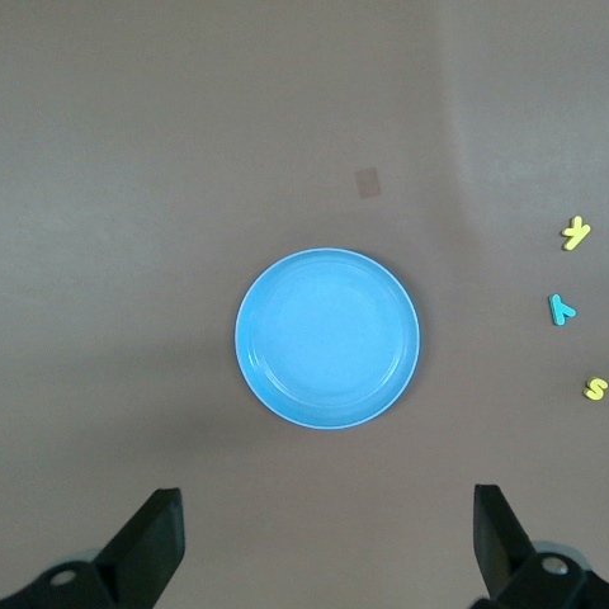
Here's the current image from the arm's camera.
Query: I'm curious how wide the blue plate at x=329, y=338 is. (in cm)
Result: roughly 19.9 cm
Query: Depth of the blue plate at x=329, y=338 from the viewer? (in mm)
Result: roughly 548 mm
